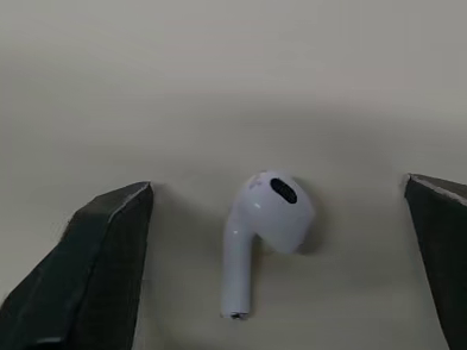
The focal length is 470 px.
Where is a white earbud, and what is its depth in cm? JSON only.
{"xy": [272, 208], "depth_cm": 9.9}
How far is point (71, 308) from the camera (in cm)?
6.1
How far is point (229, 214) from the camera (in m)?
0.105
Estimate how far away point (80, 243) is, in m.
0.070
